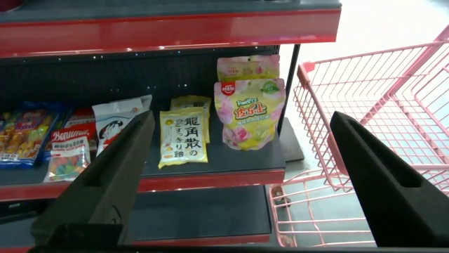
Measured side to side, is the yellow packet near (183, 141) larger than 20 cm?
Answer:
No
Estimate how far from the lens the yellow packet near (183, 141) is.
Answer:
63.6 cm
